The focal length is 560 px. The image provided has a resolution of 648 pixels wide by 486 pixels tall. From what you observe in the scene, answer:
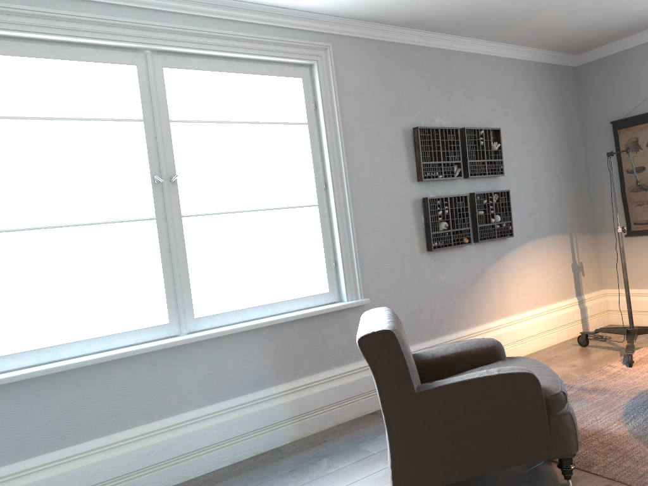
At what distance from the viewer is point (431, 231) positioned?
4281 mm

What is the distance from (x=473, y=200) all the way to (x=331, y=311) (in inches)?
66.5

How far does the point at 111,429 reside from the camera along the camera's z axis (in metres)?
2.92

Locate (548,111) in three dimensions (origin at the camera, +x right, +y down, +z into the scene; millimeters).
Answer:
(2173, -1233, 5421)

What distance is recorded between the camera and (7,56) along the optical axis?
2.80 m

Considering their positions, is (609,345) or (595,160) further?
(595,160)

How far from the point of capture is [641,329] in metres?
4.45

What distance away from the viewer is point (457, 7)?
3991 millimetres

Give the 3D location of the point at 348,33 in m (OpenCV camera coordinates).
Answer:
(0.17, -1.47, 4.02)

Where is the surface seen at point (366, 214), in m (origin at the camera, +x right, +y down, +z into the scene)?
(0.31, -0.18, 4.01)

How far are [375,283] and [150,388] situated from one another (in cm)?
170

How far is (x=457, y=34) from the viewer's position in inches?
180

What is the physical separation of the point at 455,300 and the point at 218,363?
6.79 ft

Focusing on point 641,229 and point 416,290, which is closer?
point 416,290

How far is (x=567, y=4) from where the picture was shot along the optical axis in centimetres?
421

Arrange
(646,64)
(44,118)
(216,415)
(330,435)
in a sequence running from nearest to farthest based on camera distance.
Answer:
(44,118) < (216,415) < (330,435) < (646,64)

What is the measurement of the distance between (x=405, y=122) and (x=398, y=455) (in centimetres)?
262

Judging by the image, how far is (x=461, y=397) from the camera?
244 centimetres

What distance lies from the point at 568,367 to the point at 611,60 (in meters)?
3.08

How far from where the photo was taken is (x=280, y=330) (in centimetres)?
354

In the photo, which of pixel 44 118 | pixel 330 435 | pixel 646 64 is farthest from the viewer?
pixel 646 64

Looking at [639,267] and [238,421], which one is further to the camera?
[639,267]

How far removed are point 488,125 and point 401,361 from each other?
3.05 m
